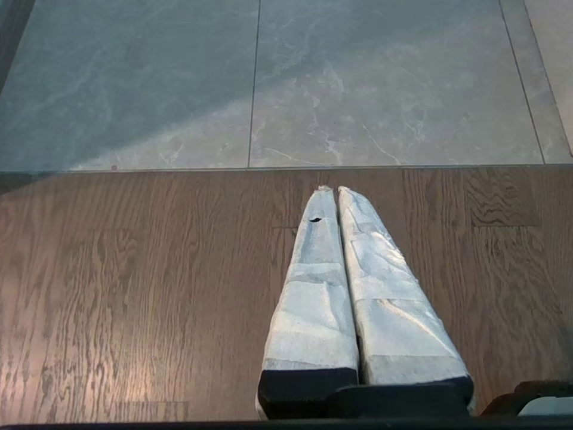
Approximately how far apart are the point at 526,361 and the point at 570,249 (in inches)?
9.38

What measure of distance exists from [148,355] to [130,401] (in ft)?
0.253

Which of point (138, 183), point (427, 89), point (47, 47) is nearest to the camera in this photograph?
point (138, 183)

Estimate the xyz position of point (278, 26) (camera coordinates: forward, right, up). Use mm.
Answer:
(999, -21, 481)

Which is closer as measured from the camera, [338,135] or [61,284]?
[61,284]

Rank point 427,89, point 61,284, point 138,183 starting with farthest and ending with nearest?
point 427,89
point 138,183
point 61,284

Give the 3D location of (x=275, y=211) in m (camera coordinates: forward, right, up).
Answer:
(0.787, -0.023, 0.006)

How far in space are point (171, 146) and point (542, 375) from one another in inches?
33.24

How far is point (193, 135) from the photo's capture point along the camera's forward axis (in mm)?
875

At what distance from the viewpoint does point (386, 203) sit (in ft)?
2.553

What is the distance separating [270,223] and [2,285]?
52.7 centimetres

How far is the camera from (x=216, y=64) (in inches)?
37.80

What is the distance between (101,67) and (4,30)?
24.1cm

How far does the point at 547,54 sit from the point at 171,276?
96.5 centimetres

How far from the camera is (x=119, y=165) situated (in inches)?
33.53

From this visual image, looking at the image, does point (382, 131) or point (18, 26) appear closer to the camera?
point (382, 131)

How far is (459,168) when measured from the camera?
80.0cm

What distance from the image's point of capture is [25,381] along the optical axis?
0.687 m

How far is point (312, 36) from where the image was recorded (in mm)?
978

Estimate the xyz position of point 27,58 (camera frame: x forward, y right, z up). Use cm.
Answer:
(99.6, -64.9, 39.2)

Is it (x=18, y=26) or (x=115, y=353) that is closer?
(x=115, y=353)

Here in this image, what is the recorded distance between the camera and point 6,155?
876 millimetres

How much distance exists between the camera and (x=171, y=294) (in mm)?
729
